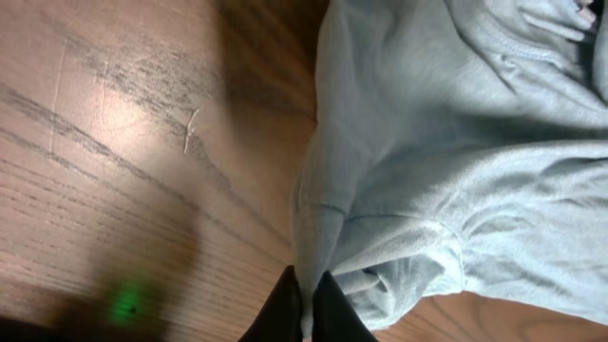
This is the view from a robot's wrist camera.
Input: In this picture, how far from the camera is the blue cloth near (456, 142)? A rough figure will do.
Output: 18 cm
Input: How far do you reckon the spot at (142, 321) is from the blue cloth near (456, 142)? A rough figure will do.
Output: 22 cm
Input: Measure the spot at (493, 20) to the spot at (202, 255), straight line. A rough figure will do.
Output: 20 cm
Input: What is the distance between the spot at (136, 211) and the spot at (70, 193), measured point to point? A rough figure will do.
Output: 3 cm
Input: I want to know how far the spot at (296, 39) is from the spot at (41, 240). A rough figure will do.
Output: 16 cm
